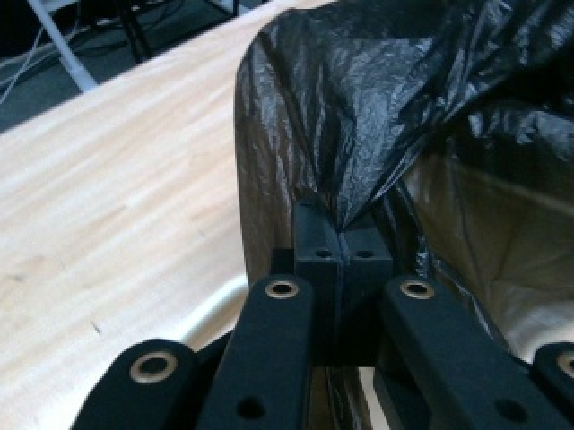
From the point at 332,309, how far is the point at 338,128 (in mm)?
51

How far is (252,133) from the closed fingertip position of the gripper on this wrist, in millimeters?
53

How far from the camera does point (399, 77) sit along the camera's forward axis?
0.367 ft

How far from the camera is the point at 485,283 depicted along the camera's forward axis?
6.50 inches

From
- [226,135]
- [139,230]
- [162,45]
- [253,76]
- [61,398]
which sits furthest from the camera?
[162,45]

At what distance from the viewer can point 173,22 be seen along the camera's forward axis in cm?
183.1

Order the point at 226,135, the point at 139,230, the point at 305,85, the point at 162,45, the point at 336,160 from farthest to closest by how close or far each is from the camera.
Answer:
the point at 162,45
the point at 226,135
the point at 139,230
the point at 305,85
the point at 336,160

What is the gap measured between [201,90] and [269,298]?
38.2cm

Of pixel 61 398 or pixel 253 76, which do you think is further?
pixel 61 398

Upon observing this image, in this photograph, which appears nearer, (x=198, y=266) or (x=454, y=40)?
(x=454, y=40)

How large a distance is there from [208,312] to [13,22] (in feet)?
6.628

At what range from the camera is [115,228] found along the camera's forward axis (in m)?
0.311

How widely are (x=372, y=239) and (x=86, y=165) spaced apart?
1.135 ft

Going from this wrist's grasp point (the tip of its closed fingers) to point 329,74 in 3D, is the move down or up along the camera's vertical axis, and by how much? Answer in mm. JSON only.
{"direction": "up", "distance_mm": 52}

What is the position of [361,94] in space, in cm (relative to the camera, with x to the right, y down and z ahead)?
(2.1, -3.5, 11.1)

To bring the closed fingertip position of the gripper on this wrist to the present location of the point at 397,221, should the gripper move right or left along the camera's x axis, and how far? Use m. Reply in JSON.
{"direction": "right", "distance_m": 0.020}

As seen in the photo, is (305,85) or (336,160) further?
(305,85)

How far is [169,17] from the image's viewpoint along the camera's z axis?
1872 mm

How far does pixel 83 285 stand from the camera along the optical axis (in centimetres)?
28.2

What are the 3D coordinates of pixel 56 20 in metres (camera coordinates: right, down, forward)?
(-1.026, -0.868, 1.732)

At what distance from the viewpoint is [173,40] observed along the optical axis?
1.724 meters

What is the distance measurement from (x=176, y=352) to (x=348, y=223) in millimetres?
51

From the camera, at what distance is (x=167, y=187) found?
1.087ft

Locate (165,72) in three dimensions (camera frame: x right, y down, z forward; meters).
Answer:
(-0.138, -0.163, 0.444)

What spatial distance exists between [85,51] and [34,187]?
5.709 ft

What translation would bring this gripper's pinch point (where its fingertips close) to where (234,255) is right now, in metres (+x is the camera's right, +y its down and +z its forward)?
(-0.049, 0.021, 0.167)

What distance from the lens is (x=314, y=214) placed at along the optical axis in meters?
0.099
